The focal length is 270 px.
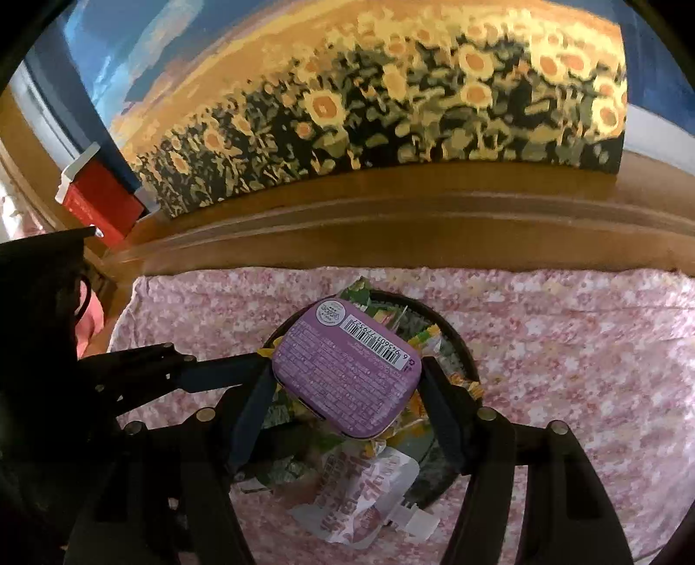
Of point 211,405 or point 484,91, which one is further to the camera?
point 211,405

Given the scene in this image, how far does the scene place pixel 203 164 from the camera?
213 mm

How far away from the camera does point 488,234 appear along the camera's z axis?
152 mm

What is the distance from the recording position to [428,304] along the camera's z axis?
0.608 feet

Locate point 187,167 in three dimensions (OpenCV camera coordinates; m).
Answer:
(-0.167, -0.129, 0.219)

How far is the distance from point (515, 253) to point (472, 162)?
0.225ft

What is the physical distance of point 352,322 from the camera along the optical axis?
0.371 ft

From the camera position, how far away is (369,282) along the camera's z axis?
0.679 feet

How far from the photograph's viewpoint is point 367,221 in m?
0.175

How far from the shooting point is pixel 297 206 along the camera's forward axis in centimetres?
19.6

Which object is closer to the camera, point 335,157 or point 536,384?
point 536,384

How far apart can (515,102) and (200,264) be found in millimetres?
341

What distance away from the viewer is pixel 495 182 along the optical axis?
5.57 inches

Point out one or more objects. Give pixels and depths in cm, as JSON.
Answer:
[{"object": "round dark snack bowl", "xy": [467, 360], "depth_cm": 15.4}, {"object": "flat purple tin", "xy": [346, 366], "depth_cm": 10.3}]

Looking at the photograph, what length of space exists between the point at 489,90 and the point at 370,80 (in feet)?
0.243

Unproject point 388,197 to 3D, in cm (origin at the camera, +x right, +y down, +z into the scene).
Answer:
(2.7, -6.2, 16.7)

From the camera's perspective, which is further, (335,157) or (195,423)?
(335,157)

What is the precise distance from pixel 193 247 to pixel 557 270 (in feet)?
1.140
